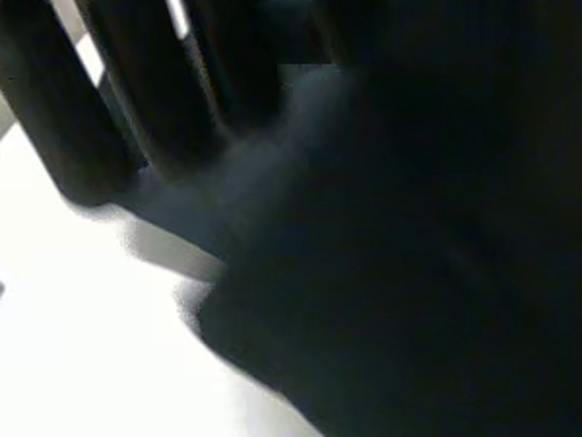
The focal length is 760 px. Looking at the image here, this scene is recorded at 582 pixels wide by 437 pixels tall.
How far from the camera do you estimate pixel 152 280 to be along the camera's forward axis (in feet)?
1.10

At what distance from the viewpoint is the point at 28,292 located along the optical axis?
41.4 centimetres

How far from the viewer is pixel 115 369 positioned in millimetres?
310

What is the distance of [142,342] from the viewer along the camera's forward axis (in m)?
0.31

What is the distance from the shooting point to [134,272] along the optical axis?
13.83 inches

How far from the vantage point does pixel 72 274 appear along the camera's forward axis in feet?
1.29

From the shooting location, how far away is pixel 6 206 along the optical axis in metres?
0.53

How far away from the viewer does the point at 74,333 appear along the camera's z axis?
0.35m

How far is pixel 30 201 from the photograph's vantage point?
509 millimetres
